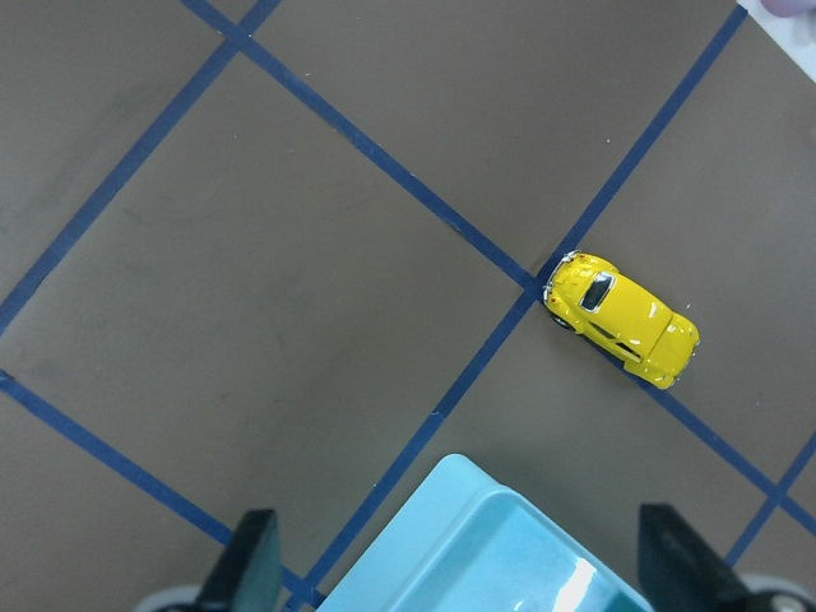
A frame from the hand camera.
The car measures 4 cm across.
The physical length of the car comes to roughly 10 cm.
